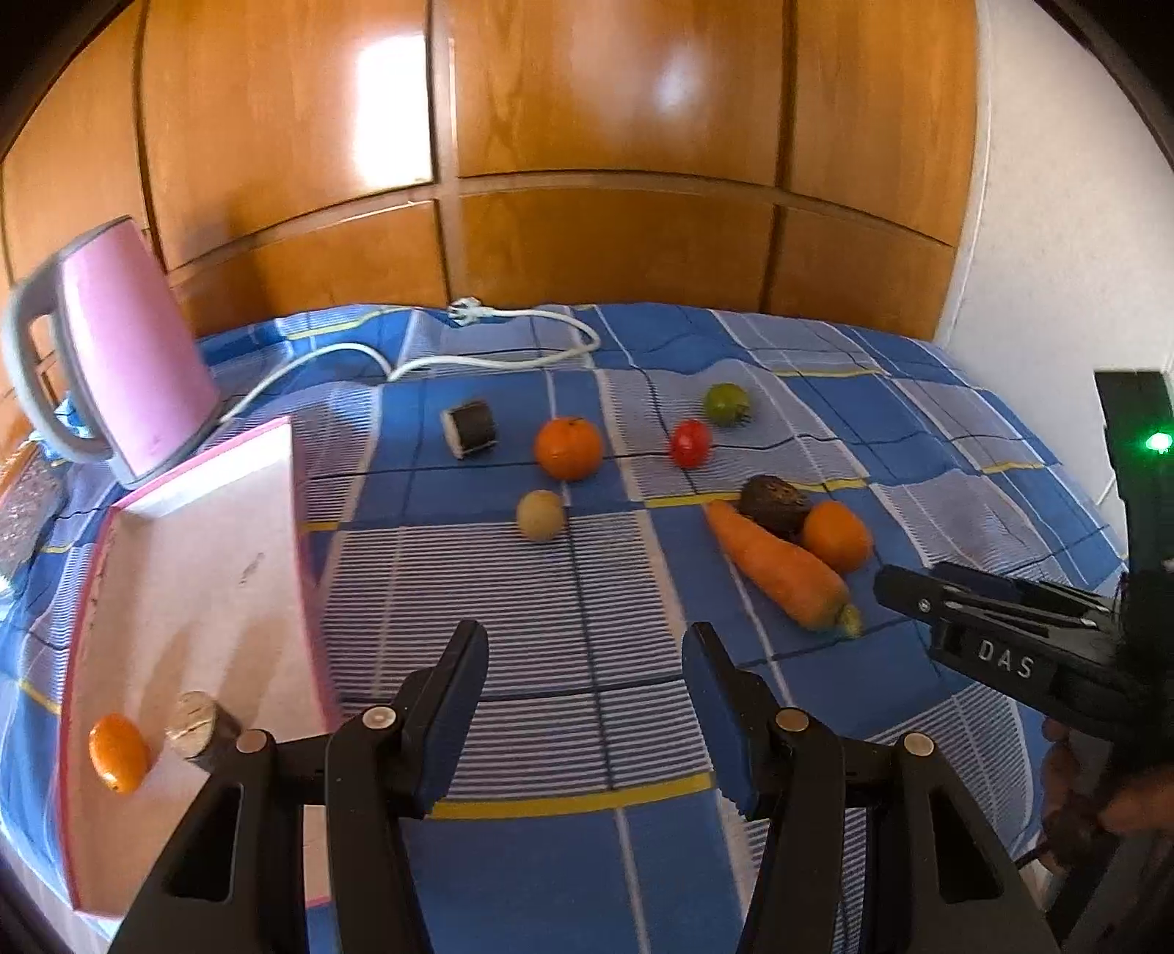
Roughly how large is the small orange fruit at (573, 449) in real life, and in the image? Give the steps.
True size ≈ 4.0 cm
Edge pixels: (533, 449), (603, 449)
Size in the image = 603 - 533 = 70 px
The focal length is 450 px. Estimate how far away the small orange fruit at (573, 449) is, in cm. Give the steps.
Depth = focal length · true size / size in the image = 450 · 4.0 / 70 = 25.7 cm
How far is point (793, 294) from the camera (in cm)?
49.4
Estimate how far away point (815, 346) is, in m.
0.425
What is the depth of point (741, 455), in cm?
28.4
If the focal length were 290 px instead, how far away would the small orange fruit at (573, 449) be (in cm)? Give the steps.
Depth = focal length · true size / size in the image = 290 · 4.0 / 70 = 16.6 cm
